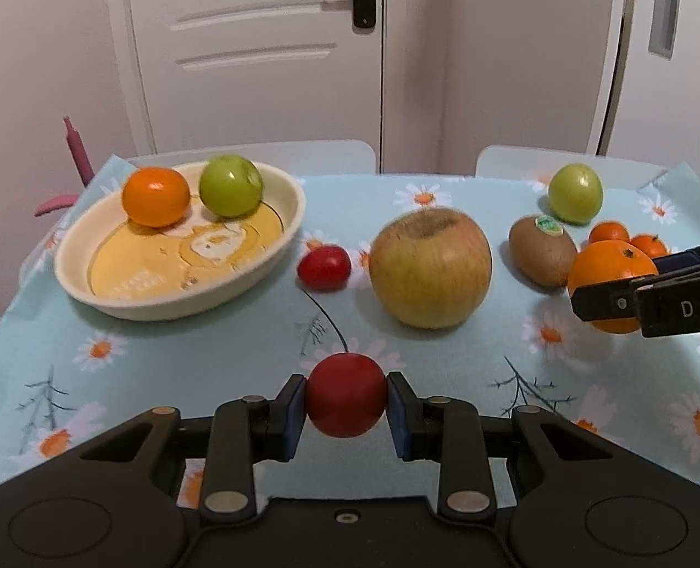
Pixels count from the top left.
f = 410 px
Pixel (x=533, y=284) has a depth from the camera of 27.5 cm.
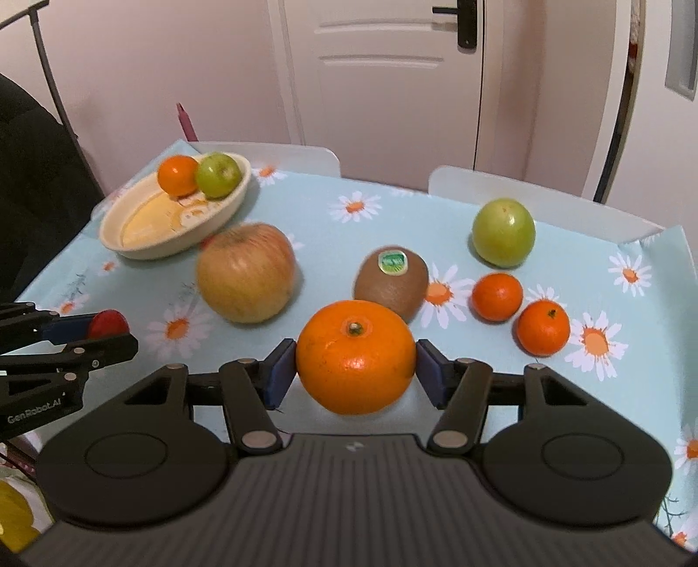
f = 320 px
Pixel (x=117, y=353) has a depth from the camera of 15.4 cm.
